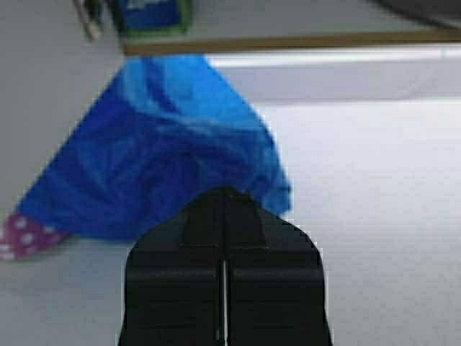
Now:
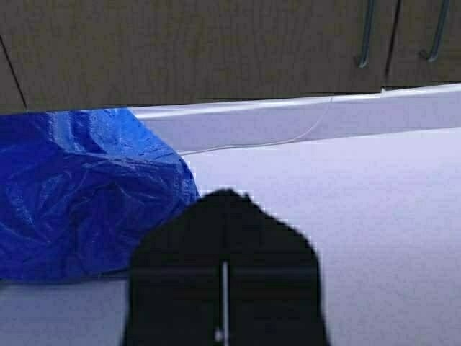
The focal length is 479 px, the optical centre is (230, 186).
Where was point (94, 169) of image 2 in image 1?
[168, 133]
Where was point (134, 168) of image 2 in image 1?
[210, 134]
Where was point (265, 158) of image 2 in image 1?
[356, 115]
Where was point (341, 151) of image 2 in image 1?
[447, 112]
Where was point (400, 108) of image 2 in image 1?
out of view
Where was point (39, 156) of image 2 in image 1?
[111, 116]
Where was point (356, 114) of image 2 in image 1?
out of view
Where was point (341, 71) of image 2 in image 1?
out of view
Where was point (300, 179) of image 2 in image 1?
[394, 144]
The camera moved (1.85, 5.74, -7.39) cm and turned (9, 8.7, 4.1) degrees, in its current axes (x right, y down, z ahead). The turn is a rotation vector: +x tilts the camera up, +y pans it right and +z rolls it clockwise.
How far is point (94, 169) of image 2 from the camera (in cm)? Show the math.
In image 1: (168, 133)
Lens distortion: small
Without the rotation = (168, 133) rotated by (-9, -8.7, -4.1) degrees = (91, 215)
Disparity in y = 215 - 169 = 46 px
Pixels from centre = 215 - 186 = 29 px
Depth = (focal length * move down - pixels from centre * move ahead) / disparity = (479 * 5.74 - 29 * (-7.39)) / 46 = (2749.46 - (-214.31)) / 46 = 2963.77 / 46 = 64.4 cm
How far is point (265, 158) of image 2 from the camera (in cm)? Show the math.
In image 1: (356, 115)
Lens distortion: small
Without the rotation = (356, 115) rotated by (-9, -8.7, -4.1) degrees = (277, 186)
Disparity in y = 186 - 158 = 28 px
Pixels from centre = 186 - 186 = 0 px
Depth = (focal length * move down - pixels from centre * move ahead) / disparity = (479 * 5.74 - 0 * (-7.39)) / 28 = (2749.46 - 0) / 28 = 2749.46 / 28 = 98.2 cm
